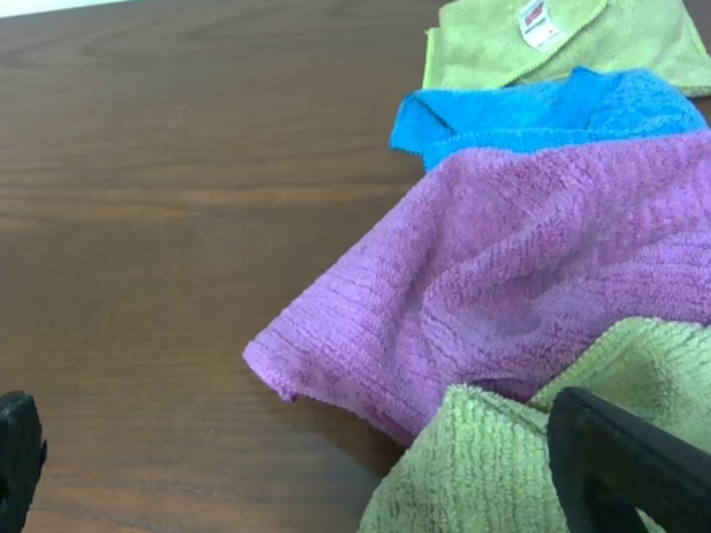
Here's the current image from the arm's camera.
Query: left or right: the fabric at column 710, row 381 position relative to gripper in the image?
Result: right
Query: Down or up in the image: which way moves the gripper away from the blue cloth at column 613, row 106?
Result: down
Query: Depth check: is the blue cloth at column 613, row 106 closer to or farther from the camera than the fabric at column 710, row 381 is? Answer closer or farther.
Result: farther
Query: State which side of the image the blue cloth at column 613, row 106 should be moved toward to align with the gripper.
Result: left
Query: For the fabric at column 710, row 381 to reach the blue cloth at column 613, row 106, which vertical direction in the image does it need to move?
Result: up
